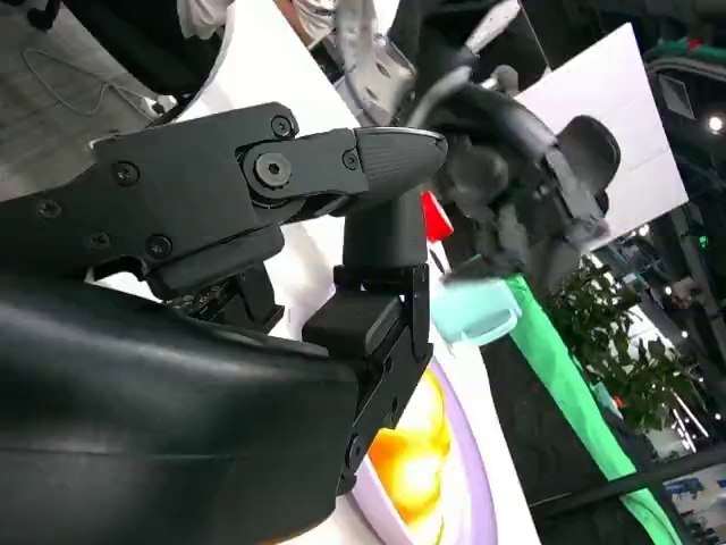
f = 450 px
depth of the surface at 399,478
Answer in inches. Just the number. 9.8
